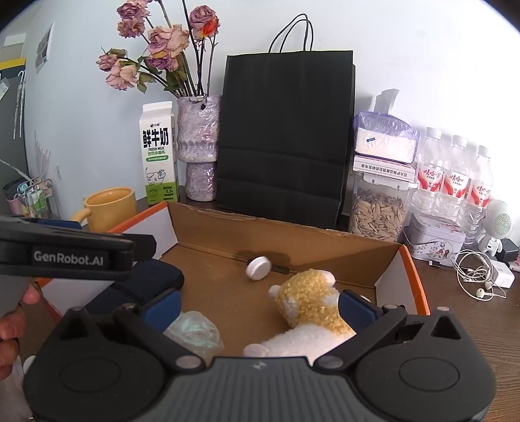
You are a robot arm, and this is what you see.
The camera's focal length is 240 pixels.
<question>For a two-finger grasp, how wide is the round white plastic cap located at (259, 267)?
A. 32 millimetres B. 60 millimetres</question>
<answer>A. 32 millimetres</answer>
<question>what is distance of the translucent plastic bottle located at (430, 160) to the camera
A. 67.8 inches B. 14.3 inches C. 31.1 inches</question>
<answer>B. 14.3 inches</answer>
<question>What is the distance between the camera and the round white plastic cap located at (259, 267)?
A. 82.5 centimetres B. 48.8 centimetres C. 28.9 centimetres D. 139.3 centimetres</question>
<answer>C. 28.9 centimetres</answer>
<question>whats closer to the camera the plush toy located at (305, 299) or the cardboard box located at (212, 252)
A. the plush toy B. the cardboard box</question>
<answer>A. the plush toy</answer>
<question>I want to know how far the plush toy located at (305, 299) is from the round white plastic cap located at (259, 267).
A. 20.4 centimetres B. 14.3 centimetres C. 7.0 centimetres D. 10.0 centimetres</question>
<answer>D. 10.0 centimetres</answer>
